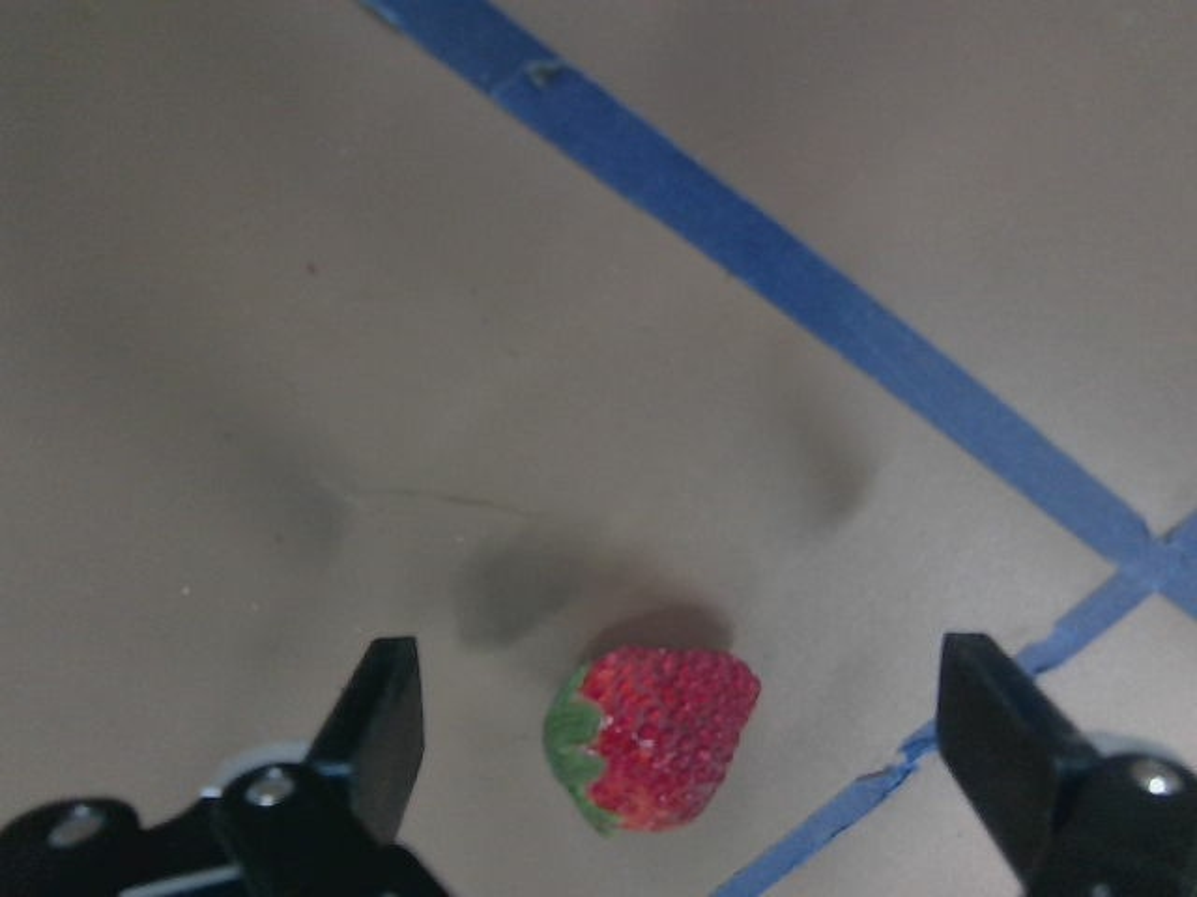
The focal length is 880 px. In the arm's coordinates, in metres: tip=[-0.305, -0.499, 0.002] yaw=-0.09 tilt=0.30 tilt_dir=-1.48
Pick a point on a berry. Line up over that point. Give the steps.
Berry: pixel (651, 740)
Going straight down, the gripper lands at: (676, 658)
Error right in the picture ≈ -0.006 m
Error up in the picture ≈ -0.001 m
Picture right, in the arm's axes = (cos(yaw), sin(yaw)) = (cos(-0.09), sin(-0.09)) = (0.996, -0.090)
Picture up, in the arm's axes = (-sin(yaw), cos(yaw)) = (0.090, 0.996)
Move = error right × picture right + error up × picture up = -0.006 × (0.996, -0.090) + (-0.001) × (0.090, 0.996) = (-0.006, 0.000) m
New position = tip + move = (-0.305, -0.499) + (-0.006, 0.000) = (-0.311, -0.499) m
Distance to move = √((-0.006)² + 0.000²) = 0.006 m
Already lined up (within 0.02 m)? 0.006 < 0.02, so yes
